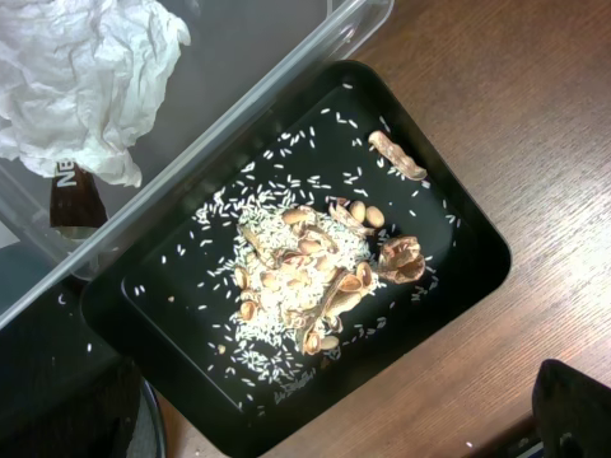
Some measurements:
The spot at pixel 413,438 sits 14.1 in from the camera.
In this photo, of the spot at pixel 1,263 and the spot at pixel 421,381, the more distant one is the spot at pixel 421,381.
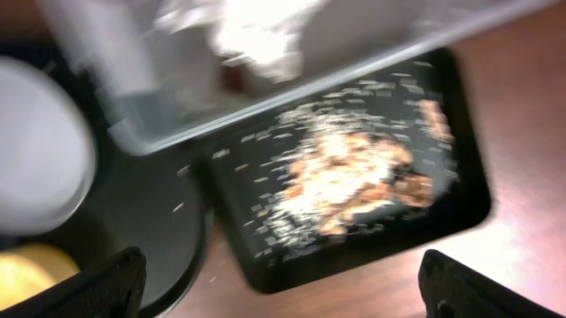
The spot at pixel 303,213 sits 13.1 in from the camera.
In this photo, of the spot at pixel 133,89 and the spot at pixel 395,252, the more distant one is the spot at pixel 395,252.
